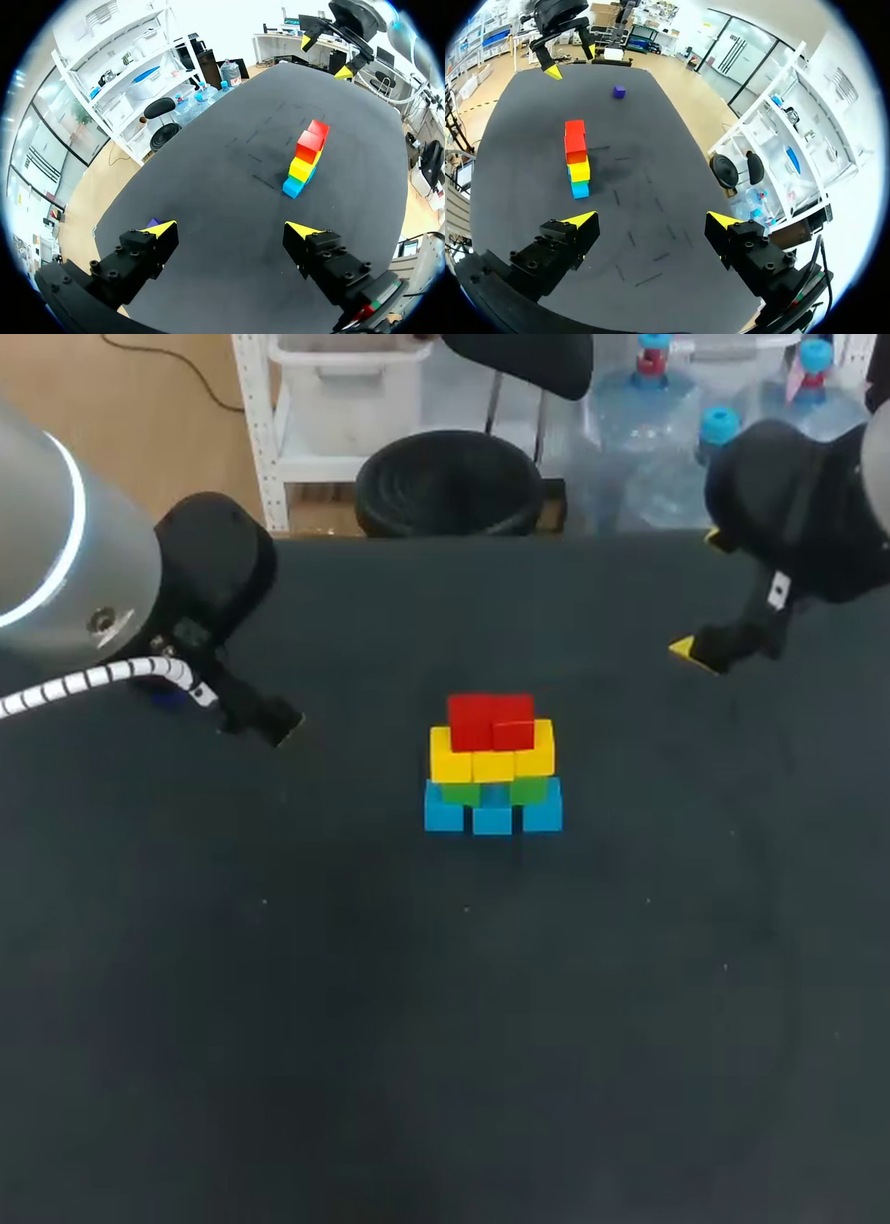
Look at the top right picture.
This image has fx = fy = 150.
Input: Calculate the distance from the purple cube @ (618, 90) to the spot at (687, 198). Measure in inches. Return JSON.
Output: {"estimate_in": 15.3}
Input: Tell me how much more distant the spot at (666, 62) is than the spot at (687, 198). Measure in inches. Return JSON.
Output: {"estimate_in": 99.2}
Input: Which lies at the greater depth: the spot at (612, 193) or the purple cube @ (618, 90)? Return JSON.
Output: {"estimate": "purple cube @ (618, 90)"}
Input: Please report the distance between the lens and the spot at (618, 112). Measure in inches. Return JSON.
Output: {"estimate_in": 15.9}
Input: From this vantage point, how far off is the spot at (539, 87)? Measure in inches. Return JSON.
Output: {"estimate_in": 12.2}
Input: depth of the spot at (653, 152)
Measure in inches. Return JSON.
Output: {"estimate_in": 15.1}
